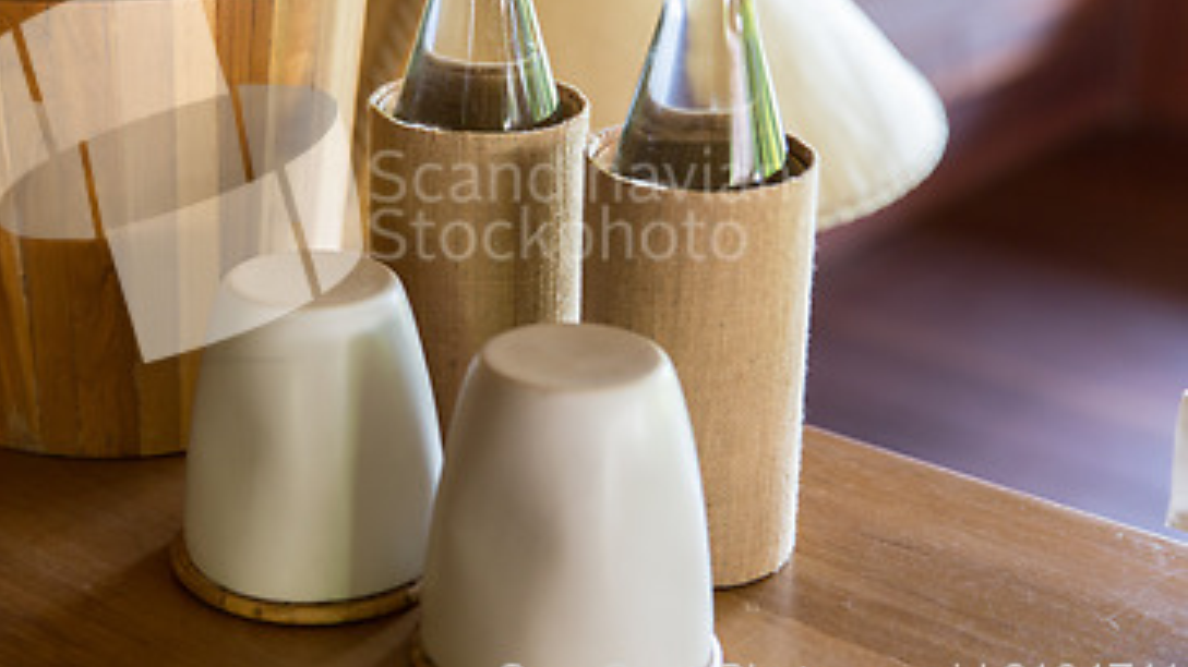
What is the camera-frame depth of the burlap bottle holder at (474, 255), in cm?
79.8
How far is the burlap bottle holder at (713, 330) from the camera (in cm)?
73.8
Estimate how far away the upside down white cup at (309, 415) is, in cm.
72.9
